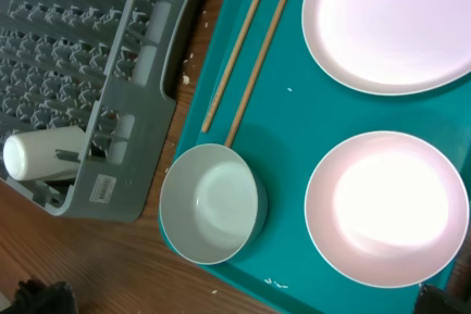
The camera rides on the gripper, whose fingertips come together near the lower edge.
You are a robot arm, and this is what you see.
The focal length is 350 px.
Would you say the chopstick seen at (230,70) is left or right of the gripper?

left

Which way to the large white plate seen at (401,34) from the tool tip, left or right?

right

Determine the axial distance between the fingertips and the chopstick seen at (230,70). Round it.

35 cm

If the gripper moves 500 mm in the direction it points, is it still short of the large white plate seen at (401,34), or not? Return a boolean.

false

